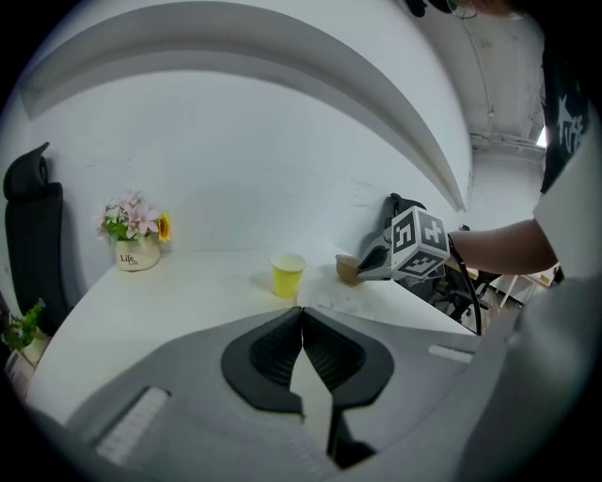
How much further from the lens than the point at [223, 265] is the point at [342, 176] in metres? 0.185m
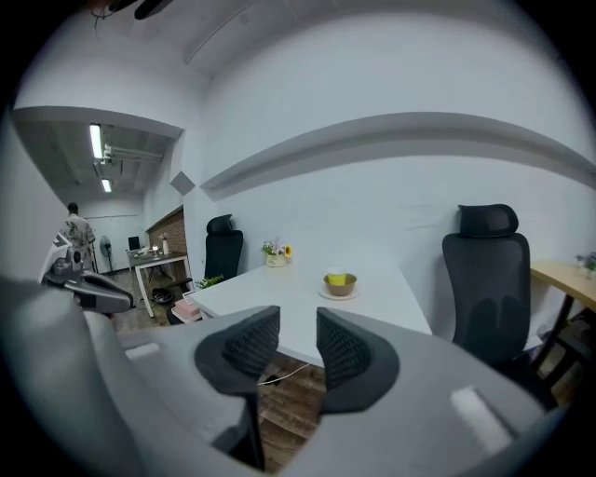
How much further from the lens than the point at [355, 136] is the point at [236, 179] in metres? 0.467m
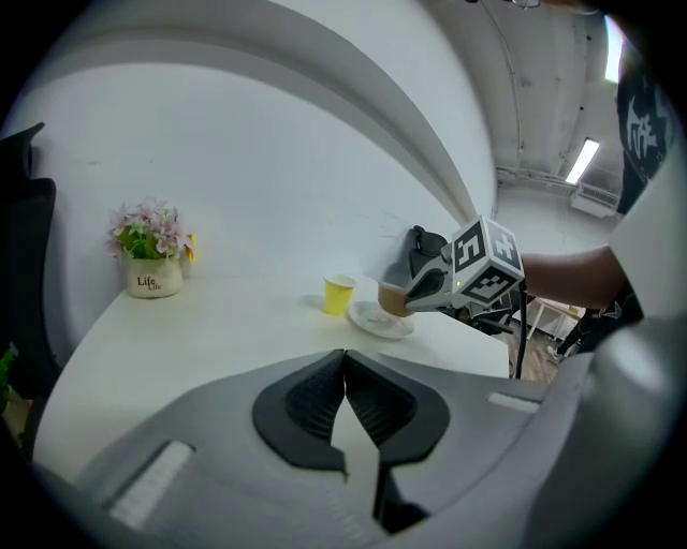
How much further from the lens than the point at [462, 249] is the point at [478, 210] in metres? 1.191m
